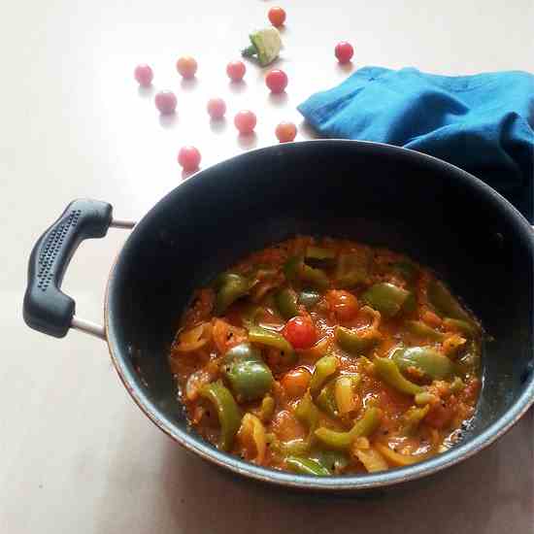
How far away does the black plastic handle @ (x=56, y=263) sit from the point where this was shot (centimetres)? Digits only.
50.9

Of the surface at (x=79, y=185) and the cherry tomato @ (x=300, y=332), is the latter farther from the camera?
No.

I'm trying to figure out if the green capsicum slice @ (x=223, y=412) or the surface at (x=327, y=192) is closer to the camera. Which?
green capsicum slice @ (x=223, y=412)

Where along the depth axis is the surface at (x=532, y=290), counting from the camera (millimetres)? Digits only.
530

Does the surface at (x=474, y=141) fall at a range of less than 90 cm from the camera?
Yes.

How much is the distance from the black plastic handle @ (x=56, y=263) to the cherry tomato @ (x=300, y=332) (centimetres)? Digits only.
15.8

